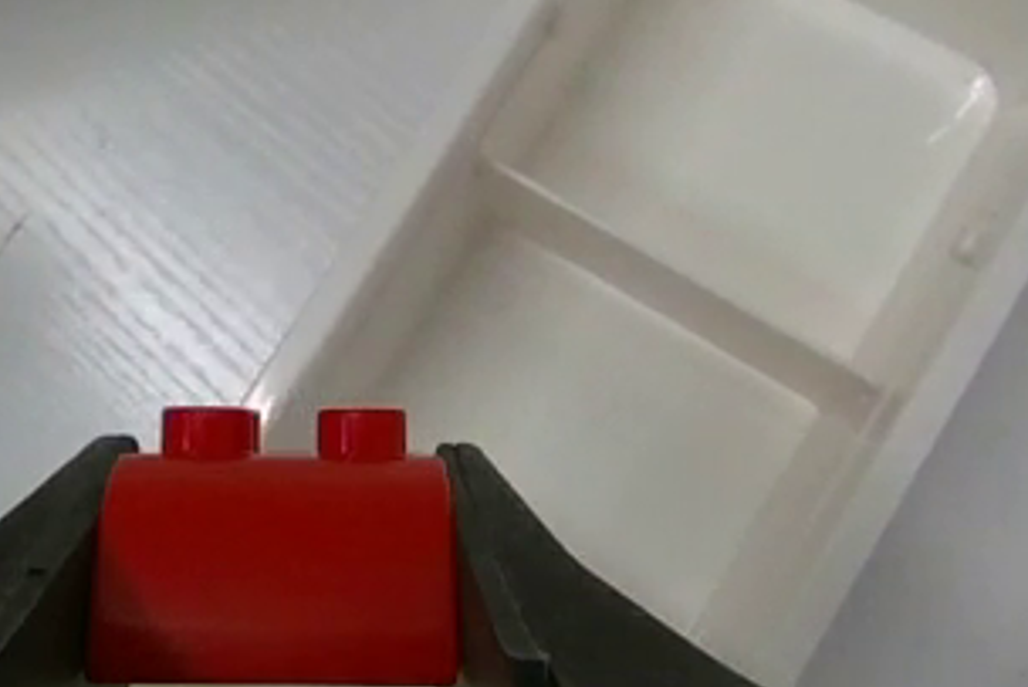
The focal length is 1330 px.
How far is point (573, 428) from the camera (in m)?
0.27
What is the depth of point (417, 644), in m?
0.11
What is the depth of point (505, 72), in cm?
23.8
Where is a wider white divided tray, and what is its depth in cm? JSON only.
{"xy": [718, 235], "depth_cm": 27.9}
